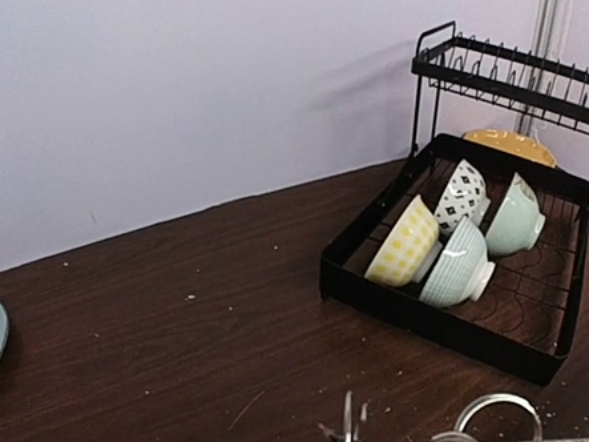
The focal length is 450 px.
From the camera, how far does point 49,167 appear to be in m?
0.553

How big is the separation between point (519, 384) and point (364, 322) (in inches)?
7.39

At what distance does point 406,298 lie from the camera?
431 millimetres

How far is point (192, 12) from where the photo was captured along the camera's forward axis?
531 millimetres

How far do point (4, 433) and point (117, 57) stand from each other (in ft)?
1.507

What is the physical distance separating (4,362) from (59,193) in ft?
0.797

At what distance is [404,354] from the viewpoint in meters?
0.458

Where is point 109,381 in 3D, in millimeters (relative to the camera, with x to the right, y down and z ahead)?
(-204, 170, 438)

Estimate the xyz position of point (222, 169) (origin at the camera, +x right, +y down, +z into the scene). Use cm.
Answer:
(-11.0, -7.8, 67.5)

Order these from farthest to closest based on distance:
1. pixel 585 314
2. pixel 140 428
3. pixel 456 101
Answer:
1. pixel 456 101
2. pixel 585 314
3. pixel 140 428

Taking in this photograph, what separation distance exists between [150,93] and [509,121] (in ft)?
2.477

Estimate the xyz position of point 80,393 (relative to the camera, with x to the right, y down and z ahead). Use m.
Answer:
(-0.235, 0.182, 0.424)

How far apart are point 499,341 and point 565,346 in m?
0.084

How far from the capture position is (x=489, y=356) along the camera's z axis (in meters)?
0.406

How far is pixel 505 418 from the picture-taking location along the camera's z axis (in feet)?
1.252

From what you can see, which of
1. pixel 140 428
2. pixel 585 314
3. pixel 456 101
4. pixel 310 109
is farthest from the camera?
pixel 456 101

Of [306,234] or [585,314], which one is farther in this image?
[306,234]

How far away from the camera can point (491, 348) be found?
39.8 centimetres

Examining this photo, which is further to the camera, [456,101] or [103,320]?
[456,101]

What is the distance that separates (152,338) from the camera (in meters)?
0.487

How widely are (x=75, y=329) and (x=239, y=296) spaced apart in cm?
21.2

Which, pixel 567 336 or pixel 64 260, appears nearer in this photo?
pixel 567 336

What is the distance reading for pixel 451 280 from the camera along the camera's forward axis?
0.436 metres
